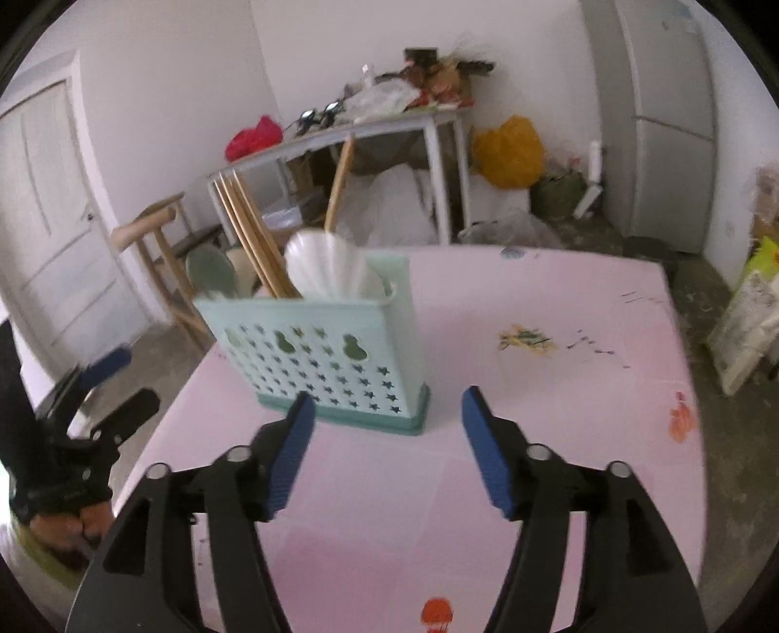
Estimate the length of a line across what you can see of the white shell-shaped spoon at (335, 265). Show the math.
Actual size ≈ 4.0 cm
Opposite edges: (332, 302), (339, 235)
Size in pixels = √((339 − 332)² + (302 − 235)²) = 67 px
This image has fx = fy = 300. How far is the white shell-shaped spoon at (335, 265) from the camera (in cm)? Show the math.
Distance from the camera = focal length × actual size ÷ size in pixels = 300 × 4.0 ÷ 67 = 17.9 cm
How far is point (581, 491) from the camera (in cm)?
6.0
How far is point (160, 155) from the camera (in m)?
1.220
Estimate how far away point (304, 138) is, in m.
0.852
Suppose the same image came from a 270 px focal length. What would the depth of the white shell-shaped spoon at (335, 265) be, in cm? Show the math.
Distance from the camera = focal length × actual size ÷ size in pixels = 270 × 4.0 ÷ 67 = 16.1 cm
